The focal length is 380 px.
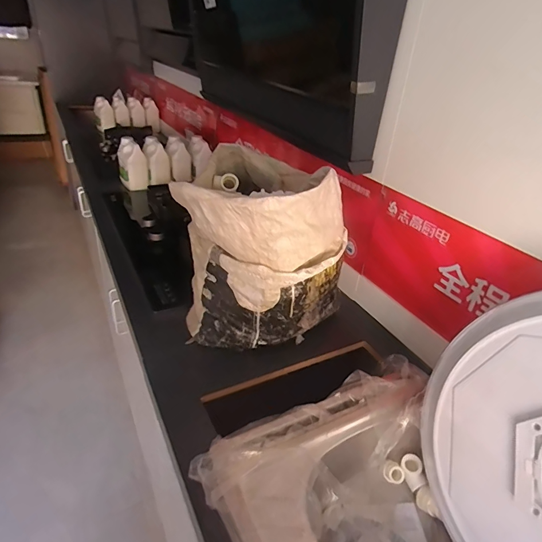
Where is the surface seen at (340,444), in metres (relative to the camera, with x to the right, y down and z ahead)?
(0.112, 0.279, 0.614)

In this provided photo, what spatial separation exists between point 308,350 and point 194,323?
25.9 centimetres

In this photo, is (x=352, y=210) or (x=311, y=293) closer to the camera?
(x=311, y=293)

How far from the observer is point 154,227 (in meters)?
1.12

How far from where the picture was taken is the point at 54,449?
1.43 metres

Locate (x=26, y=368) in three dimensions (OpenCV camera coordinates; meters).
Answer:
(-1.134, 0.453, 1.776)

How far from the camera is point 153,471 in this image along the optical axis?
136.6 cm

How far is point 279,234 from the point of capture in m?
0.55

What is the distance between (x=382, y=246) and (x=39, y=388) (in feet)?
5.34

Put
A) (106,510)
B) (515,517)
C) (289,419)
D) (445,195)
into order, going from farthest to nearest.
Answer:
(106,510) > (445,195) > (289,419) > (515,517)

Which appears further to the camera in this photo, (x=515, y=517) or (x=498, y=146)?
(x=498, y=146)

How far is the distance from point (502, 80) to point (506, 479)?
652 millimetres

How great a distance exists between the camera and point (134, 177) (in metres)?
1.38

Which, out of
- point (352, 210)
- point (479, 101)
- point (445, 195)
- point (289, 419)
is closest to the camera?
point (289, 419)

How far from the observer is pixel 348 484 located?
655mm

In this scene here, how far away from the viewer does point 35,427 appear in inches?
59.22

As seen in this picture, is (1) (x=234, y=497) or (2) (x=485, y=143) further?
(2) (x=485, y=143)

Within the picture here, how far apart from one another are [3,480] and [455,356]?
1519mm

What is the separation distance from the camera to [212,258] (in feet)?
2.15

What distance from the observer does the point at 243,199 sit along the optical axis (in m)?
0.52

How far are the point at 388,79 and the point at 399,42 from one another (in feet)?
0.20

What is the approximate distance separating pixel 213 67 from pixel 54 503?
1600 millimetres

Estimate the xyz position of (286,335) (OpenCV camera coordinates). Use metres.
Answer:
(0.031, 0.125, 0.744)
